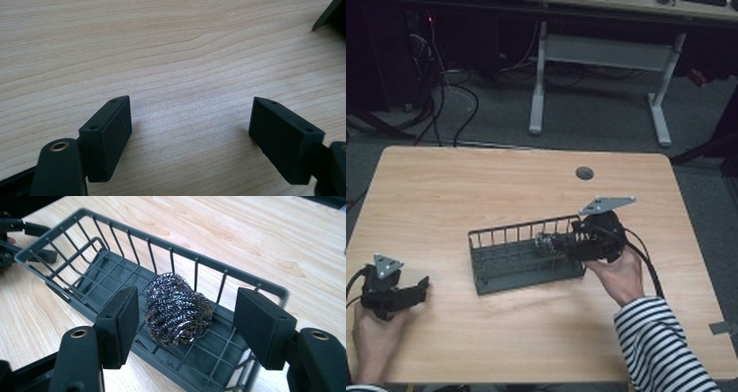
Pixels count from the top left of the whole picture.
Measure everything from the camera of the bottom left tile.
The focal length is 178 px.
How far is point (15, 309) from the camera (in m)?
0.268
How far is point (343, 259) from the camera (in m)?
0.259
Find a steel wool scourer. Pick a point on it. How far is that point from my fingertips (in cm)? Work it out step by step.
Where the fingertips would meet: at (186, 304), depth ~ 11.2 cm
Steel wool scourer: at (179, 310), depth ~ 13.4 cm
Forward = object depth - fingertip depth = 13.4 - 11.2 = 2.2 cm
Right of the fingertips ~ -0.4 cm
Down from the fingertips ~ 0.6 cm
Straight-line distance = sqrt(forward**2 + right**2 + down**2) = sqrt(2.2**2 + (-0.4)**2 + 0.6**2) = 2.3 cm
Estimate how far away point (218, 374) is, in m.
0.172
